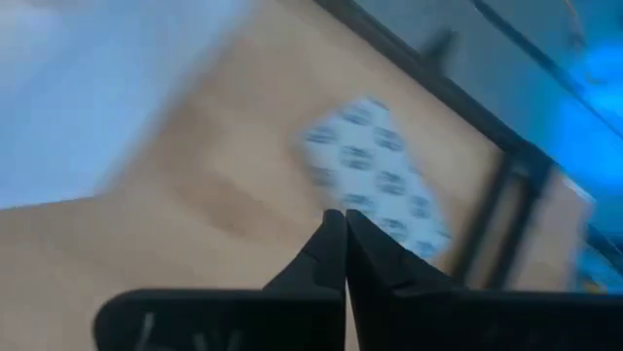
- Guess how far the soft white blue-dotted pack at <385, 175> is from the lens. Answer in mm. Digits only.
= 337
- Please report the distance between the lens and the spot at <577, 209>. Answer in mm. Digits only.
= 466
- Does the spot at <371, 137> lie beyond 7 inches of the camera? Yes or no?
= Yes.
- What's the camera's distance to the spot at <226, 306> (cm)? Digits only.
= 3.4
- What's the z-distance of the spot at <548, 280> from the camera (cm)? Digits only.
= 42.8
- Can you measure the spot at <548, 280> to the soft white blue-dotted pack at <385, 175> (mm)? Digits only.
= 299
